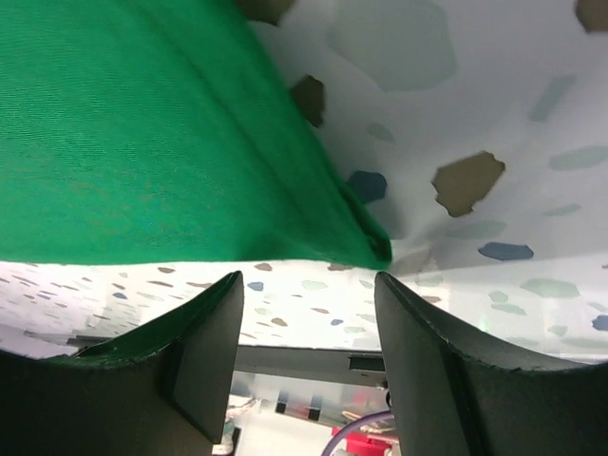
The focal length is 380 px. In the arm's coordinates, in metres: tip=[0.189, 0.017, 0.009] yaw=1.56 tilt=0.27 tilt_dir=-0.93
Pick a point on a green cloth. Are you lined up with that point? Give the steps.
Green cloth: pixel (157, 142)
Spot straight below the gripper: (312, 261)
Gap right in the picture ≈ -0.041 m
Gap up in the picture ≈ 0.066 m
Picture right, in the arm's axes = (cos(yaw), sin(yaw)) = (cos(1.56), sin(1.56)) = (0.011, 1.000)
Picture up, in the arm's axes = (-sin(yaw), cos(yaw)) = (-1.000, 0.011)
Move = gap right · picture right + gap up · picture up = -0.041 · (0.011, 1.000) + 0.066 · (-1.000, 0.011) = (-0.066, -0.040) m
Target = tip + move = (0.189, 0.017) + (-0.066, -0.040) = (0.123, -0.023) m
Distance to move = √((-0.066)² + (-0.040)²) = 0.077 m
Lined up (within 0.02 m)? 0.077 ≥ 0.02, so no
